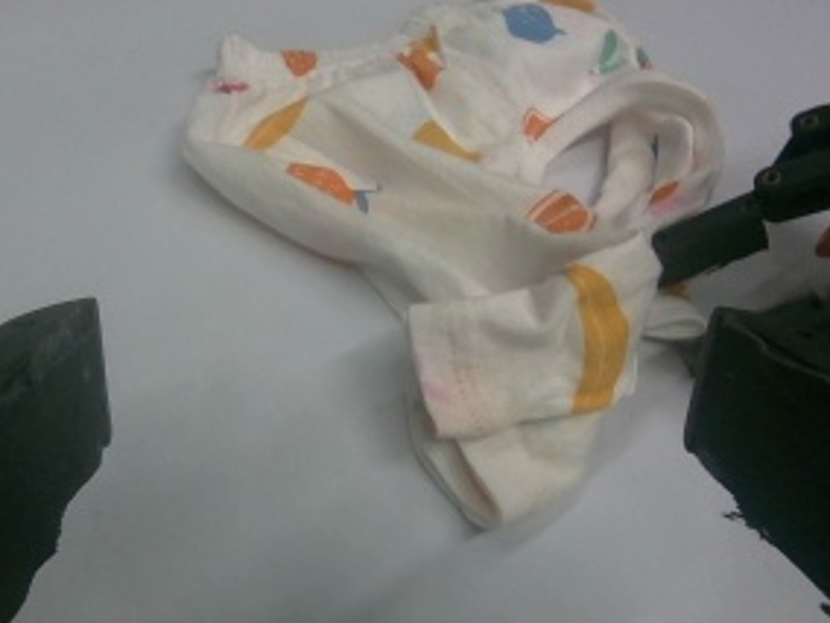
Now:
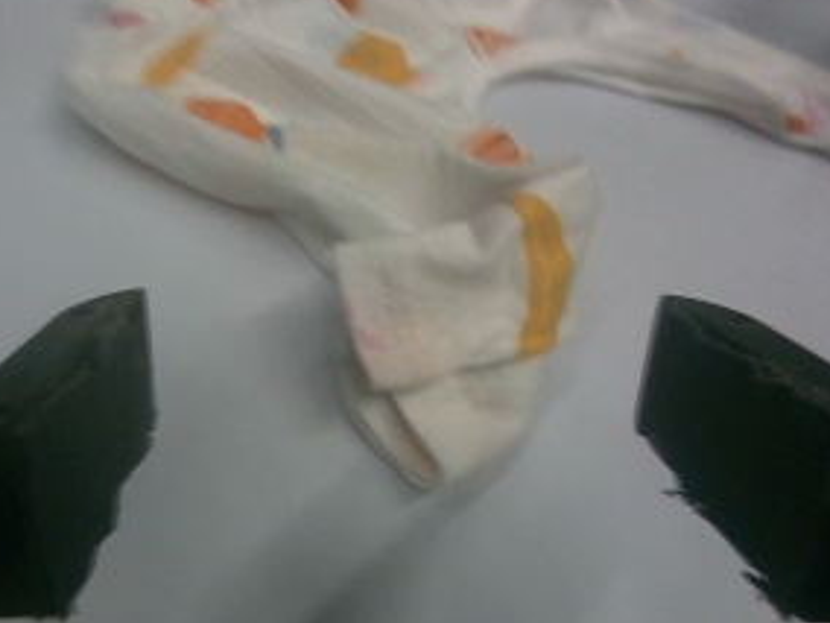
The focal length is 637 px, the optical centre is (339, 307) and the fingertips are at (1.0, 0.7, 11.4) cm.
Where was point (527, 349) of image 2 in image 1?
[581, 406]
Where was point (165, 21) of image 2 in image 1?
[268, 92]
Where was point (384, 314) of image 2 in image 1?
[450, 370]
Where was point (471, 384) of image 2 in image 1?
[529, 436]
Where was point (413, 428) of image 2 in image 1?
[474, 472]
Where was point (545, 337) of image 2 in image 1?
[599, 396]
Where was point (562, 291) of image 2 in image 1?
[618, 352]
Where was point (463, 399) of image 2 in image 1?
[521, 448]
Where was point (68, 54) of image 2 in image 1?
[187, 117]
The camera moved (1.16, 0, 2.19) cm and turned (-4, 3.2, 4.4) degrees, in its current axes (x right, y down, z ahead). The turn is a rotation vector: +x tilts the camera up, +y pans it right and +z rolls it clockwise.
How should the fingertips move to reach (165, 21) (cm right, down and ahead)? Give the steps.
In image 1: (268, 92)
Lens distortion: small
Without the rotation = (268, 92) rotated by (4, -3.2, -4.4) degrees = (211, 47)
Parallax in x = 211 - 165 = 46 px
Pixels from centre = 211 - 339 = -128 px
Depth = (focal length * move right - pixels from centre * move ahead) / parallax = (637 * 1.16 - (-128) * 2.19) / 46 = (738.92 - (-280.32)) / 46 = 1019.24 / 46 = 22.2 cm
Right of the camera = (x - centre x) * depth / focal length = (165 - 339) * 22.2 / 637 = -6.1 cm
Down from the camera = (y - centre y) * depth / focal length = (21 - 307) * 22.2 / 637 = -10.0 cm
Offset = (right, down, depth) - fingertips = (-6.1, -10.0, 22.2) - (1.0, 0.7, 11.4) = (-7.1, -10.7, 10.8) cm
Would closing now pinch that exact spot? no
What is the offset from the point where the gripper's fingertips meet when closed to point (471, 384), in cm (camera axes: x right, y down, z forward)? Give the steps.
In image 1: (529, 436)
Lens distortion: small
Without the rotation = (529, 436) rotated by (4, -3.2, -4.4) degrees = (496, 376)
Parallax in x = 496 - 471 = 25 px
Pixels from centre = 496 - 339 = 157 px
Depth = (focal length * move right - pixels from centre * move ahead) / parallax = (637 * 1.16 - 157 * 2.19) / 25 = (738.92 - 343.83) / 25 = 395.09 / 25 = 15.8 cm
Right of the camera = (x - centre x) * depth / focal length = (471 - 339) * 15.8 / 637 = 3.3 cm
Down from the camera = (y - centre y) * depth / focal length = (384 - 307) * 15.8 / 637 = 1.9 cm
Offset = (right, down, depth) - fingertips = (3.3, 1.9, 15.8) - (1.0, 0.7, 11.4) = (2.3, 1.2, 4.4) cm
Would closing now pinch that exact spot? no
